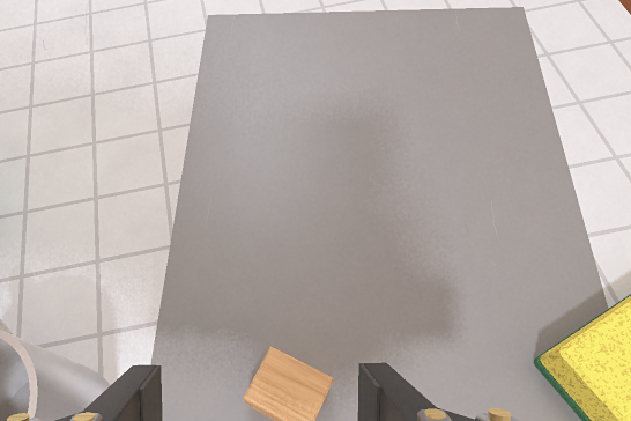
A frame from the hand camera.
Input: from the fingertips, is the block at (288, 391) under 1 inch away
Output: No
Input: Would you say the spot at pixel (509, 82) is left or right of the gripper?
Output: Right for the spot at pixel (509, 82).
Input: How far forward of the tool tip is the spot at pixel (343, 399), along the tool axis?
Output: Approx. 8.4 centimetres.
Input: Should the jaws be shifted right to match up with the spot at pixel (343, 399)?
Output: Yes
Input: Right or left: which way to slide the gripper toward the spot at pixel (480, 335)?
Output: Right!
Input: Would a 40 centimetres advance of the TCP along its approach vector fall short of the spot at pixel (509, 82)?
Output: No
